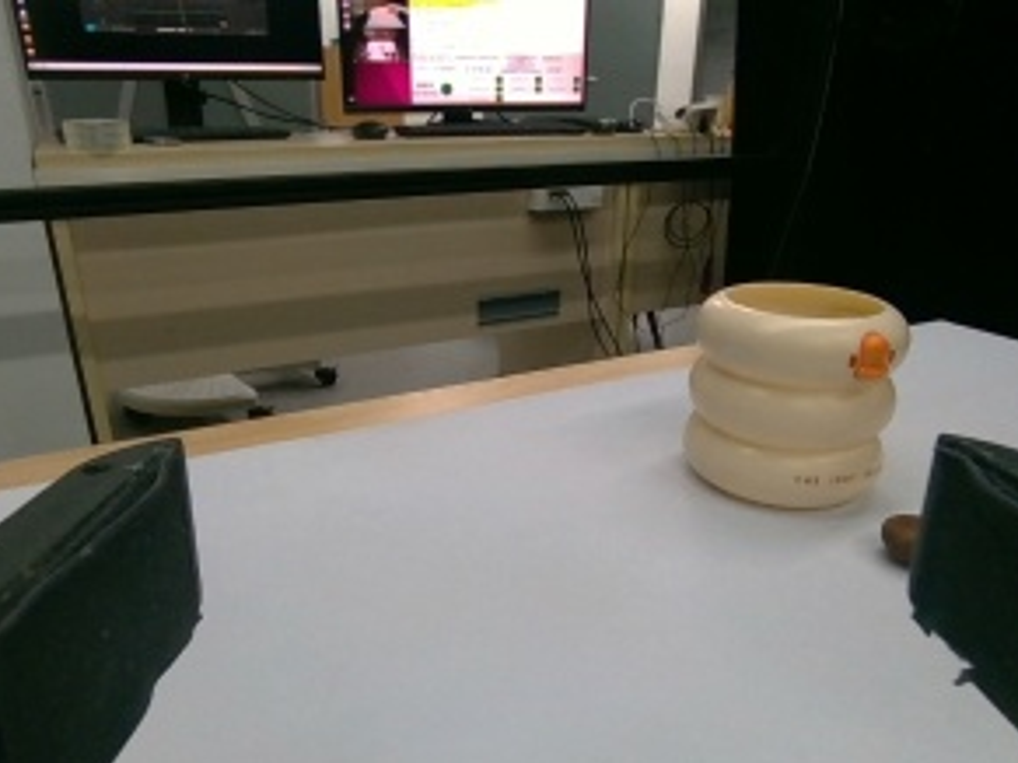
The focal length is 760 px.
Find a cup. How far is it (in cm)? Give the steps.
Location: (806, 341)
Opposite edges: (690, 378), (893, 410)
Span in pixels = √((893 − 690)² + (410 − 378)²) = 206 px
Physical span ≈ 9.9 cm
Distance = focal length × physical span ÷ span in pixels = 760 × 9.9 ÷ 206 = 36.5 cm
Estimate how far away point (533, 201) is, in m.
1.631
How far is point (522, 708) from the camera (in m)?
0.263
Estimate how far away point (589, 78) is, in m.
1.937
